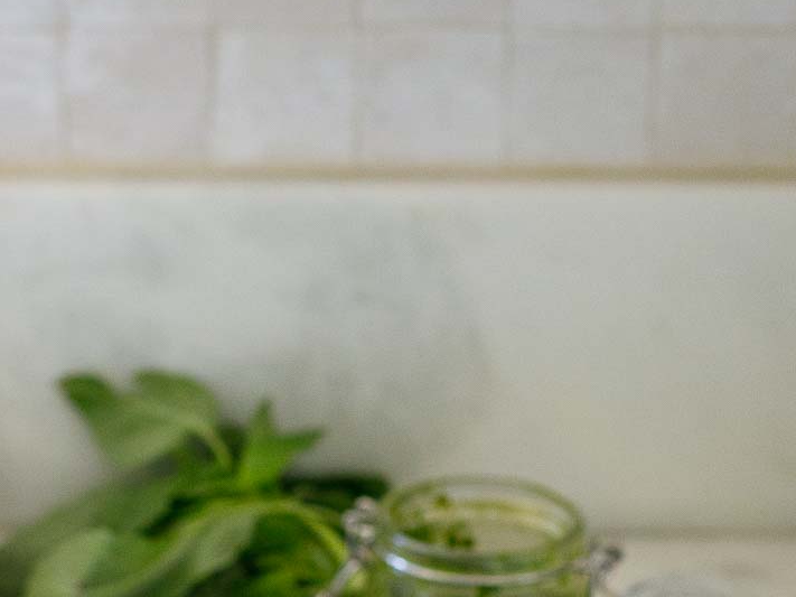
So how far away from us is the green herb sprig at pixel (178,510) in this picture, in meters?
around 1.106 meters

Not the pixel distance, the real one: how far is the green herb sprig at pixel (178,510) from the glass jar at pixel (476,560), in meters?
around 0.134 meters

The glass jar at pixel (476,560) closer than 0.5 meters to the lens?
no

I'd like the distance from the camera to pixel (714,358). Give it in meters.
around 1.146 meters

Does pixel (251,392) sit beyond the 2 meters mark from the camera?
no

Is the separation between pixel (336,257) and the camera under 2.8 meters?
yes

